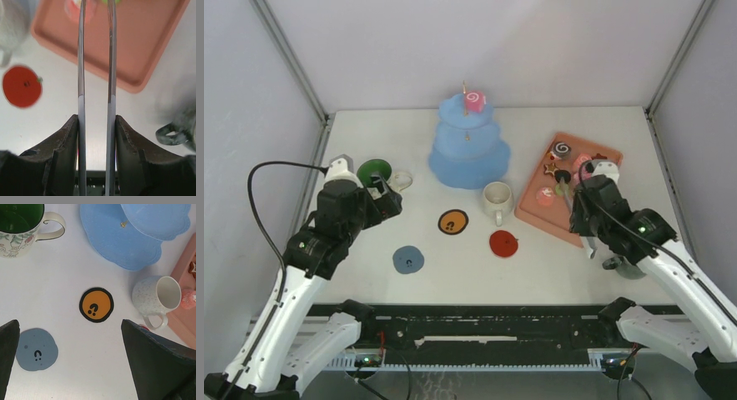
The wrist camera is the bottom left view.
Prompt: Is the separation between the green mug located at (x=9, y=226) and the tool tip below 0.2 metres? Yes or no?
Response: No

